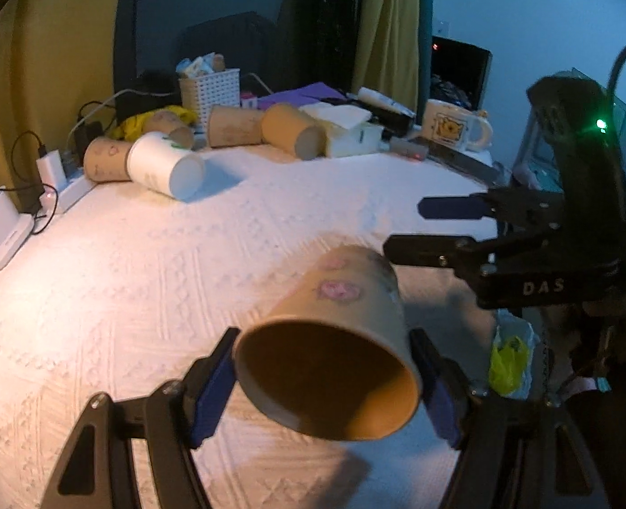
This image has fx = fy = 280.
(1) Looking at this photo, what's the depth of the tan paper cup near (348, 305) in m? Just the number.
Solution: 0.087
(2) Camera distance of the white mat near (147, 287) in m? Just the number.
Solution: 0.182
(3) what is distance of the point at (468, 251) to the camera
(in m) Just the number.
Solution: 0.114
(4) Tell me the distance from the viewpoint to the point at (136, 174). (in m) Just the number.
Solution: 0.260
